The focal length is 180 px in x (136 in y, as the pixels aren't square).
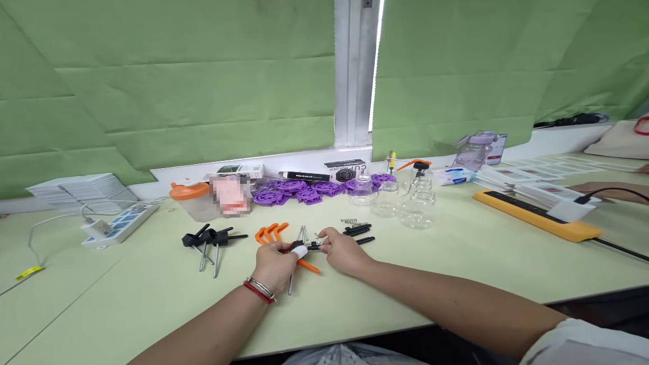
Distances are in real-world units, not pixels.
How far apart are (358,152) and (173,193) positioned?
0.633 meters

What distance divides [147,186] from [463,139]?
118.5 centimetres

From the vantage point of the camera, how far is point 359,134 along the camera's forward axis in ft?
2.454

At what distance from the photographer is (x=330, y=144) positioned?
70.6 centimetres

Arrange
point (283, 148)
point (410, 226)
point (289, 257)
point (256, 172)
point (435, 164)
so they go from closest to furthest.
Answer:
1. point (289, 257)
2. point (410, 226)
3. point (256, 172)
4. point (283, 148)
5. point (435, 164)

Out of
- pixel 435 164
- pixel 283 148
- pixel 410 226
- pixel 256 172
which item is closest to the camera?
pixel 410 226

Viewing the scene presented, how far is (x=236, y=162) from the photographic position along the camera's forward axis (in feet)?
1.996

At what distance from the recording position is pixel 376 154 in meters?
0.722

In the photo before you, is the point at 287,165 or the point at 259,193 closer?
the point at 259,193

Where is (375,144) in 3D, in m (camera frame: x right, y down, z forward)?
(0.190, -0.188, 0.701)

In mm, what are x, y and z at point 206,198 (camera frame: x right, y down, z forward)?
(-329, 60, 478)

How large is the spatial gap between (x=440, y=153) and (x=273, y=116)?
0.695m

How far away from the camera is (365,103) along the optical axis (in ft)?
2.239

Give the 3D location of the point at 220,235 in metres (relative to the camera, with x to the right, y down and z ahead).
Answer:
(-0.233, 0.158, 0.382)

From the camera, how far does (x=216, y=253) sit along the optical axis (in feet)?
1.180

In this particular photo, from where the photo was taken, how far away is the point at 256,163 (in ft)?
2.105

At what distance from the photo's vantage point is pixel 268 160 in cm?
66.7

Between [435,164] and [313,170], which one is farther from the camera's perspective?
[435,164]

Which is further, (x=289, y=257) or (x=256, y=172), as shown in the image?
(x=256, y=172)

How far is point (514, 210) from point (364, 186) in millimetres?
368

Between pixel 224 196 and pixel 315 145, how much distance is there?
399 millimetres

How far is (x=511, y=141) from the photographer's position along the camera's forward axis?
2.665 ft

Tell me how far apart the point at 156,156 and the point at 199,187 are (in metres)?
0.280
